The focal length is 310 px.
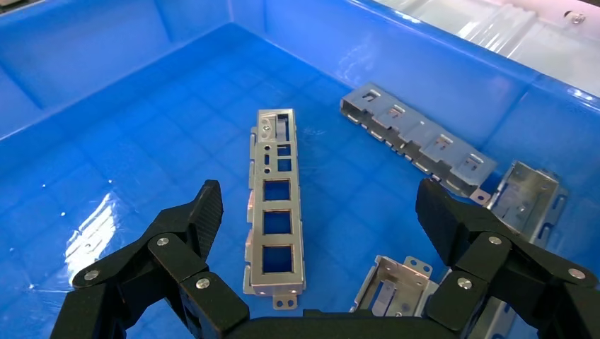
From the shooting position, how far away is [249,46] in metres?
0.33

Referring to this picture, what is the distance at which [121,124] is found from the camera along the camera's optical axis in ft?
0.89

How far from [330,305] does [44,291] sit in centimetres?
17.9

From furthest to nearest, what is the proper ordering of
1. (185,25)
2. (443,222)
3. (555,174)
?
(185,25) → (555,174) → (443,222)

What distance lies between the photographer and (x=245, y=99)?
0.29 meters

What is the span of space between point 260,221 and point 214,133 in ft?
0.37

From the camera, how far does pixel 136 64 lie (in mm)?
307

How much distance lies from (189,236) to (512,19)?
466mm

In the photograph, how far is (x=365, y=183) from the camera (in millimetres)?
231

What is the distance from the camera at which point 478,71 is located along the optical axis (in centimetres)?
19.8

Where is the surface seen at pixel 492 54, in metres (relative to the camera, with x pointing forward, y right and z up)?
(0.191, 0.120, 0.075)

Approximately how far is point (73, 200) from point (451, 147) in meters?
0.28

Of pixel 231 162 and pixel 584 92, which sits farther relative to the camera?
pixel 231 162

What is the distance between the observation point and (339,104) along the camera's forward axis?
27.9 centimetres

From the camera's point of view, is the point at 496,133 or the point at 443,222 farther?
the point at 496,133

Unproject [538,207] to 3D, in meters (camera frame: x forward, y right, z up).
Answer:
(0.201, 0.157, -0.023)

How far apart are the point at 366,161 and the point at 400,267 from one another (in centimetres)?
9.0

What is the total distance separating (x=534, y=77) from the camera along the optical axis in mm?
180

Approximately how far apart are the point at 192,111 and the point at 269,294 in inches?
7.10

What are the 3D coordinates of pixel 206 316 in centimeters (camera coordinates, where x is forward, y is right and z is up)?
(7.6, -2.3, -3.6)

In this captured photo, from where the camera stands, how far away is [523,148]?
0.684 ft

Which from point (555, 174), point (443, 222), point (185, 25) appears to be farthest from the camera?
point (185, 25)
